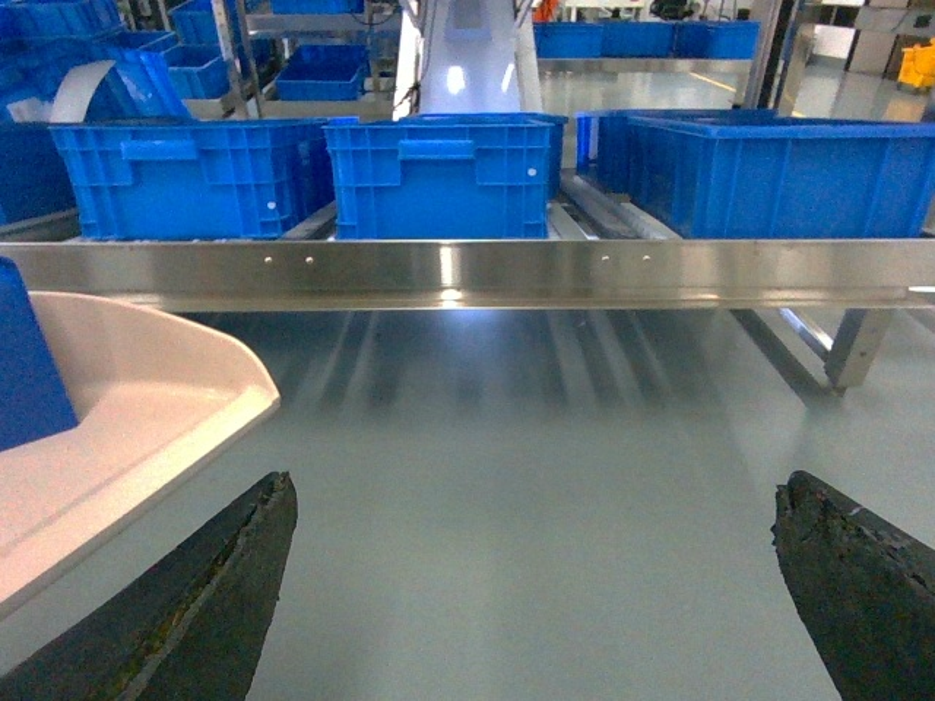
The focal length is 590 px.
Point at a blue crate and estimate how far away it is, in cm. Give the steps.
Position in the image: (414, 178)
Edge pixels: (335, 179), (548, 179)
Apparent size = 548 - 335 = 213 px
True size ~ 29.9 cm
Distance from the camera = focal length * true size / apparent size = 590 * 29.9 / 213 = 82.8 cm
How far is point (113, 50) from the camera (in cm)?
126.8
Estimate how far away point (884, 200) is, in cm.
82.3
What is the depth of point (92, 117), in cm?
120.7
